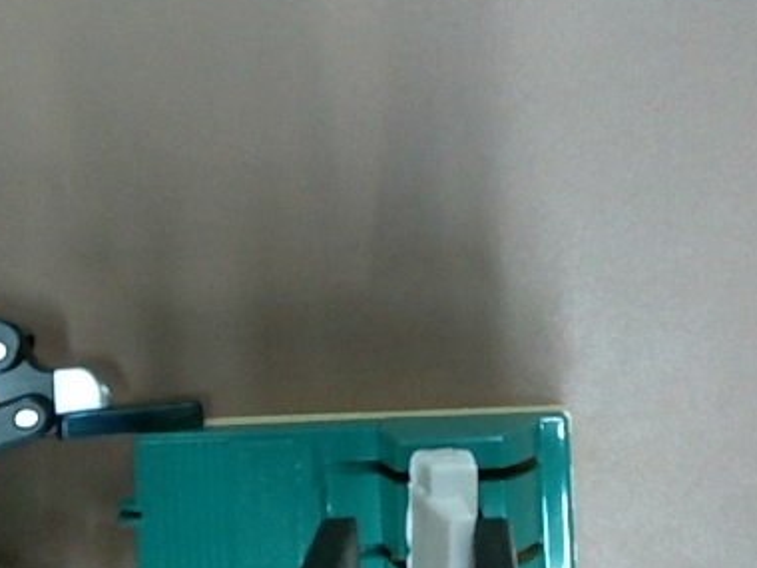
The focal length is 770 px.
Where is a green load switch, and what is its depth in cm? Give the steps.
Pixel: (238, 493)
Edges: (124, 515), (570, 499)
Size in the image = √((570 − 124)² + (515 − 499)²) = 446 px
Physical size ≈ 12.2 cm
Depth = focal length × physical size / size in the image = 770 × 12.2 / 446 = 21.1 cm
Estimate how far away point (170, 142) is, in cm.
23.9
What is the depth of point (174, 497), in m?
0.206
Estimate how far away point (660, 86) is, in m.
0.237
